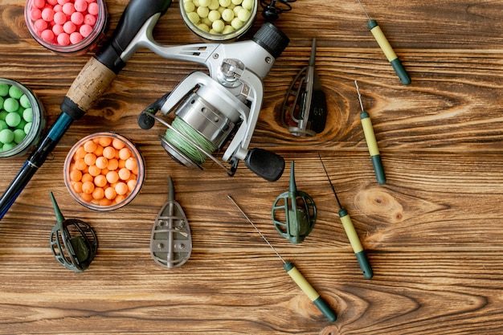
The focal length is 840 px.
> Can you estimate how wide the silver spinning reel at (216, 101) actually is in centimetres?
8.8
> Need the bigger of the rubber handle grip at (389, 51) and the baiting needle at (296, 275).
baiting needle
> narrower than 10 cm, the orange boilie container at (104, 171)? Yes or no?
yes
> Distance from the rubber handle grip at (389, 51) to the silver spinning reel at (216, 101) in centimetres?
13.3
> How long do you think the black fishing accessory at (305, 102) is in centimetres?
7.0
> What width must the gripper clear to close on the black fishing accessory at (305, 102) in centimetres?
3.0
